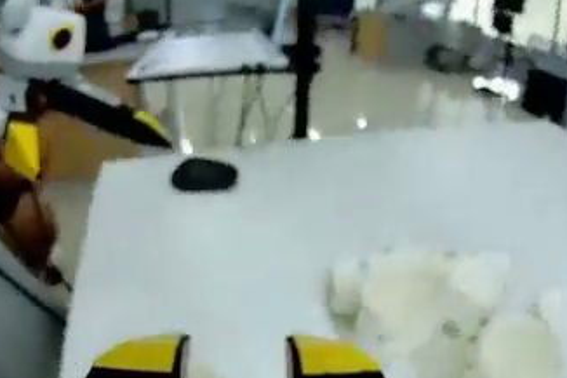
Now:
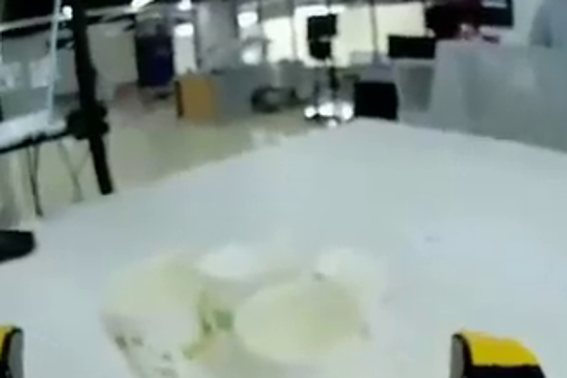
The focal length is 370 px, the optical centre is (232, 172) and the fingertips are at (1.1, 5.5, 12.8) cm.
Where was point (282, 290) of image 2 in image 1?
[514, 319]
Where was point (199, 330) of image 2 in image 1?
[429, 335]
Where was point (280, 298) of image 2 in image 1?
[512, 328]
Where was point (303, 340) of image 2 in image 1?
[506, 366]
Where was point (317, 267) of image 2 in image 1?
[536, 301]
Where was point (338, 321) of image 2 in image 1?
[537, 355]
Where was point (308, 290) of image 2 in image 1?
[531, 324]
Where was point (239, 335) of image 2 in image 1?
[462, 348]
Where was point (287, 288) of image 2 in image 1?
[517, 318]
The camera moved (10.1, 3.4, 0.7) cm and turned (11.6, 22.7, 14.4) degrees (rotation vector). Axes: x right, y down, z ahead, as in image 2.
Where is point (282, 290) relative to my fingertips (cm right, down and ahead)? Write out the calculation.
Match in image 1: (514, 319)
Lens distortion: too large to triangulate
Depth ≈ 22.0 cm
Right of the camera ≈ 3.1 cm
Down from the camera ≈ 7.3 cm
From the fingertips = (right, down, depth) − fingertips = (3.1, 7.3, 22.0) − (1.1, 5.5, 12.8) = (2.0, 1.8, 9.2) cm
Would the fingertips close on that exact spot? no
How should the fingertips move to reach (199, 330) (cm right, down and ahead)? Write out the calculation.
Match in image 1: (429, 335)
Lens distortion: too large to triangulate
Depth ≈ 24.1 cm
Right of the camera ≈ -2.3 cm
Down from the camera ≈ 11.0 cm
From the fingertips = (right, down, depth) − fingertips = (-2.3, 11.0, 24.1) − (1.1, 5.5, 12.8) = (-3.4, 5.5, 11.3) cm
Would the fingertips close on that exact spot? no
